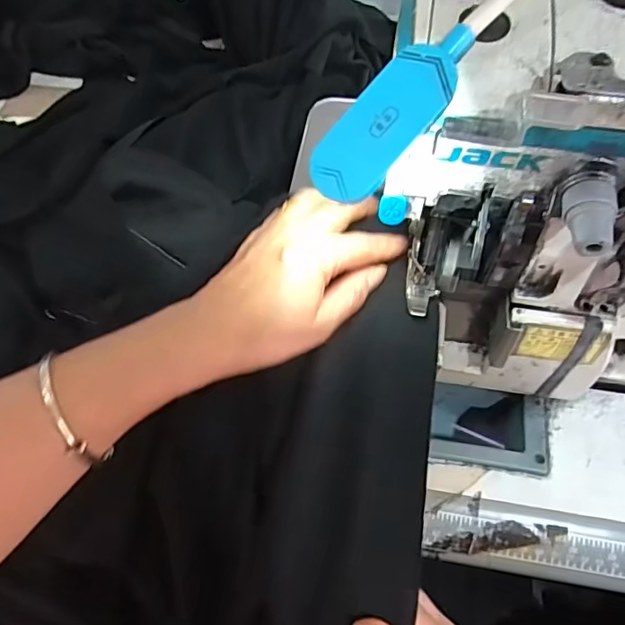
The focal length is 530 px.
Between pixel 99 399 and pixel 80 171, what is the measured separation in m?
0.236

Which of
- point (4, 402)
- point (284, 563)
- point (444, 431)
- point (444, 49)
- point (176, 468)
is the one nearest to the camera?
point (444, 49)

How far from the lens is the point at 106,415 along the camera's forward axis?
0.860ft

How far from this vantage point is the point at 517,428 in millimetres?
407

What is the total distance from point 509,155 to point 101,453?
25.6 cm

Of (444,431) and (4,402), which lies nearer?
(4,402)

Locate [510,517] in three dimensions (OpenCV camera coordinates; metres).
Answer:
(0.137, 0.142, 0.370)

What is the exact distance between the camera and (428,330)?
0.321 metres

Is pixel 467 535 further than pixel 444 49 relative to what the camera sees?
Yes

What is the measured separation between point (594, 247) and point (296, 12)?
38.1 centimetres

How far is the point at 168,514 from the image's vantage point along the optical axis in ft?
1.134

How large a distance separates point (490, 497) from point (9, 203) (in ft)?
1.344

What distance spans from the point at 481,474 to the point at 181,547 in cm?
21.2

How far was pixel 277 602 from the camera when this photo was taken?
0.950 ft

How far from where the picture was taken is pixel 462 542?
1.221 feet

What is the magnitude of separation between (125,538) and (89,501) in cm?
3.5

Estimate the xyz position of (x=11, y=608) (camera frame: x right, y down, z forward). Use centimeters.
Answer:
(-25.0, 24.5, 44.3)

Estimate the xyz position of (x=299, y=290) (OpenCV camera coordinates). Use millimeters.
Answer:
(-7, -12, 284)

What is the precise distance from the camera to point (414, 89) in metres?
0.225

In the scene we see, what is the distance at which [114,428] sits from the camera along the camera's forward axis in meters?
0.270

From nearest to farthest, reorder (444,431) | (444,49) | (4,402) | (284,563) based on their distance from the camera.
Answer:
(444,49), (4,402), (284,563), (444,431)

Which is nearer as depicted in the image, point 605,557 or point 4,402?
point 4,402

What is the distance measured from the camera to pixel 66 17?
56.8cm
